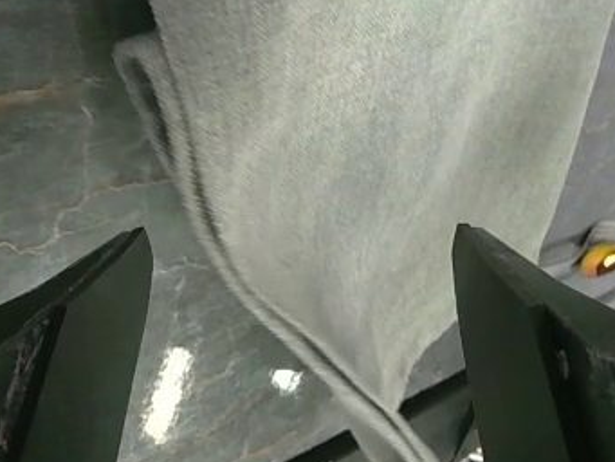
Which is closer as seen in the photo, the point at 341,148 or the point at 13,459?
the point at 13,459

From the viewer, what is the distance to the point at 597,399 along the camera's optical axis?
0.266 ft

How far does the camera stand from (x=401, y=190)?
10.37 inches

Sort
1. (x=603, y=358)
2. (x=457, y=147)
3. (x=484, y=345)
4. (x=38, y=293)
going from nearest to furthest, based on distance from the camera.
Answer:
(x=603, y=358) → (x=38, y=293) → (x=484, y=345) → (x=457, y=147)

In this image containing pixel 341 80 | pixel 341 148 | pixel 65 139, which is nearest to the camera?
pixel 65 139

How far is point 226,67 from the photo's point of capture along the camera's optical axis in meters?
0.162

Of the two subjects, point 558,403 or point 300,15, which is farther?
point 300,15

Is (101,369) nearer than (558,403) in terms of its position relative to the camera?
No

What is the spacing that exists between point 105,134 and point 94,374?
0.245 feet

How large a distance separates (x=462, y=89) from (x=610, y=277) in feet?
1.647

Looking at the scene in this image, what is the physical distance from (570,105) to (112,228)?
0.770ft

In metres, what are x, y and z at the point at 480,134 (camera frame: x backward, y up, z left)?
(-0.293, 0.041, -0.072)

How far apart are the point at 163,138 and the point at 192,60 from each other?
0.032 metres

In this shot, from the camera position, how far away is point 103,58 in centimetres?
15.9

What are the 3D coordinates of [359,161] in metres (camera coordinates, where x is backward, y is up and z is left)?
(-0.233, 0.023, -0.017)

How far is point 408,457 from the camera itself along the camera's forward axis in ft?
0.749

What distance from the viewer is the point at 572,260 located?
550 millimetres

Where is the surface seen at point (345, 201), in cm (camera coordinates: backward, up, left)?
(-24.0, 1.0, -1.3)

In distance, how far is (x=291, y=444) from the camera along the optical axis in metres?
0.347

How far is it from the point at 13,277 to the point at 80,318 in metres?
0.078

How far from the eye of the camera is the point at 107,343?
12.2 centimetres

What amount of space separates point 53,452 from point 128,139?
0.096 meters

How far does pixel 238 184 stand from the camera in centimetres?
18.6
